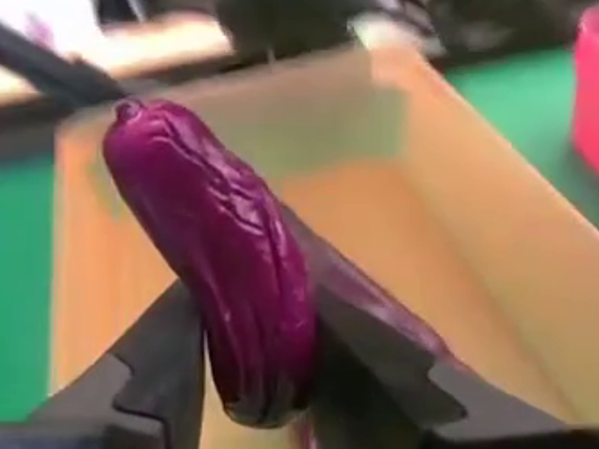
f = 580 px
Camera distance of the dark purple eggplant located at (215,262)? Approximately 86mm.
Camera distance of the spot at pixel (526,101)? Approximately 385mm.
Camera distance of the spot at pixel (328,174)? Approximately 344mm.
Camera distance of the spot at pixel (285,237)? Approximately 91mm.
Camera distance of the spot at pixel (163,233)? Approximately 86mm.
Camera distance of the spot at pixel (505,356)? Approximately 250mm.
